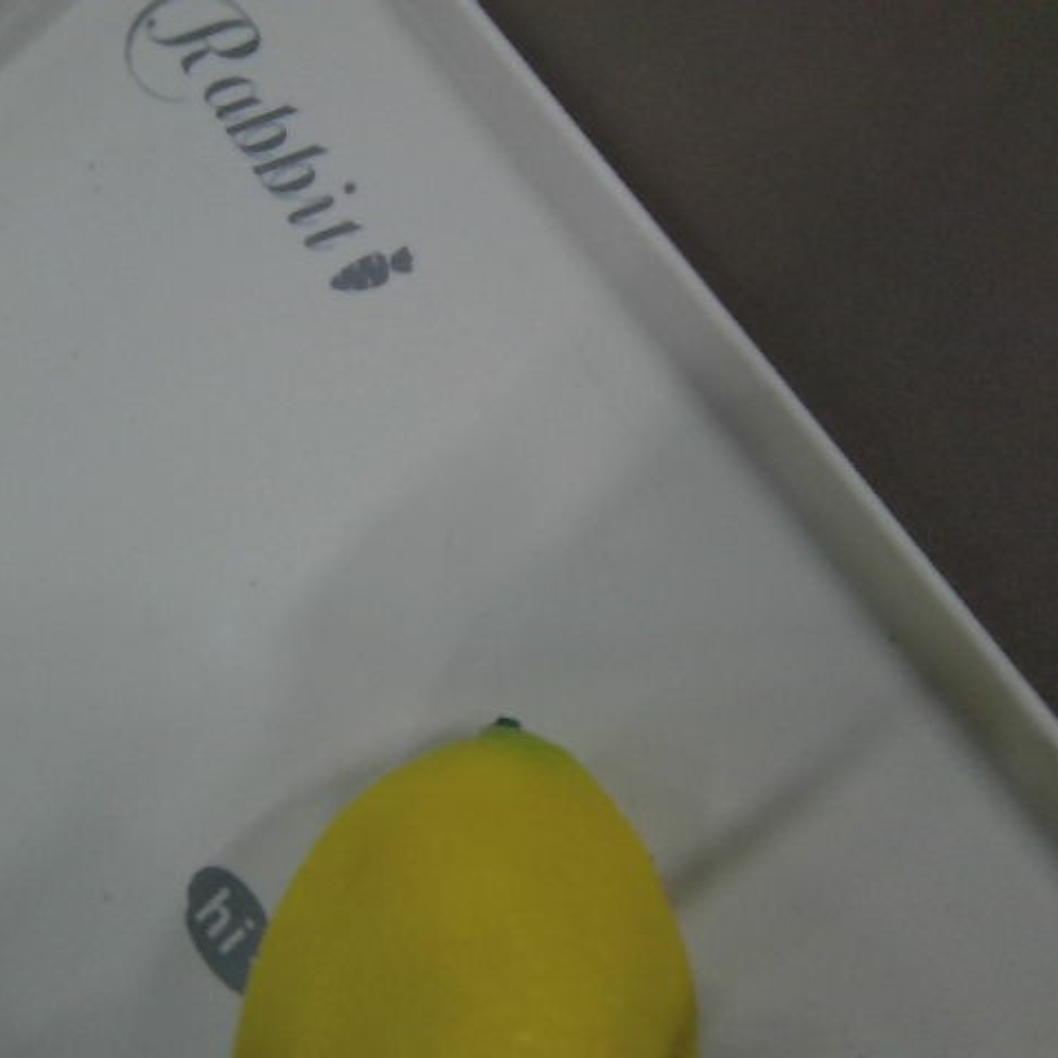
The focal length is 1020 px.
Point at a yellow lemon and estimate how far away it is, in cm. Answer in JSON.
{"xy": [477, 913], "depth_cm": 13.4}
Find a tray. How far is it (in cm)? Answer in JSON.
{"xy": [228, 413], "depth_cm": 20.8}
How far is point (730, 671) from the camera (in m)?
0.18
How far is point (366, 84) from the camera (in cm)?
20.6
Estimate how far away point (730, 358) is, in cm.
17.1
